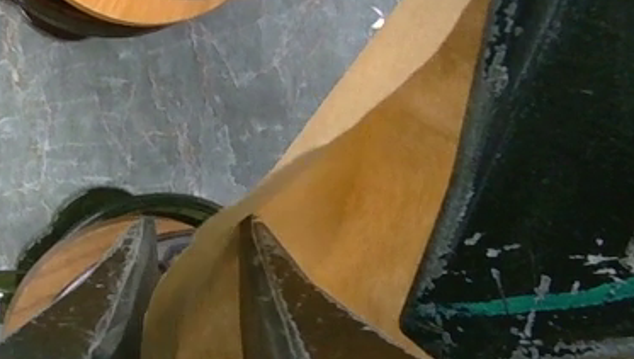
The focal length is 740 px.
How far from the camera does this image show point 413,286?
4.40 inches

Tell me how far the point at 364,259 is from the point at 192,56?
233mm

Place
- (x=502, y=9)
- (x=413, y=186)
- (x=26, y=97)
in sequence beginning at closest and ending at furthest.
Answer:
(x=502, y=9) → (x=413, y=186) → (x=26, y=97)

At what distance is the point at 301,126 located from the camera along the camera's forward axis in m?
0.39

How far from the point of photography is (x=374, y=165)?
0.481ft

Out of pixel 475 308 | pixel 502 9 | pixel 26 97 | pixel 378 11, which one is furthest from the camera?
pixel 378 11

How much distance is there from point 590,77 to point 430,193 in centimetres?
5.6

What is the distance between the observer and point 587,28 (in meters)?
0.08

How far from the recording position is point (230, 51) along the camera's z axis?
366mm

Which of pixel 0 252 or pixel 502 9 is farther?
pixel 0 252

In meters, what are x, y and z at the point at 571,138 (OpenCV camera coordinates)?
(0.029, -0.005, 0.090)

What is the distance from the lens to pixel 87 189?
0.34m

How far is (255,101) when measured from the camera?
1.231 feet

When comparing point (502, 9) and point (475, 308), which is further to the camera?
point (475, 308)

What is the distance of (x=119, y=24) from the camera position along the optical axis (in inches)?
9.94

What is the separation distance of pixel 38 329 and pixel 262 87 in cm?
29.7

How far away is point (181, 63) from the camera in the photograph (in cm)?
35.4

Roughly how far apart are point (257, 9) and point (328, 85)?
57 millimetres

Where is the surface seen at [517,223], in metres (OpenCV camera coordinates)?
(0.025, 0.005, 0.098)

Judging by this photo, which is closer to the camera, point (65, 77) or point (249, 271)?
point (249, 271)

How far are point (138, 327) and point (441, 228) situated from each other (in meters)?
0.04

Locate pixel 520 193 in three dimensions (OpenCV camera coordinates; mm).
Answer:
(25, 2, 96)

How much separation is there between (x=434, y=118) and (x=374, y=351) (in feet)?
0.20
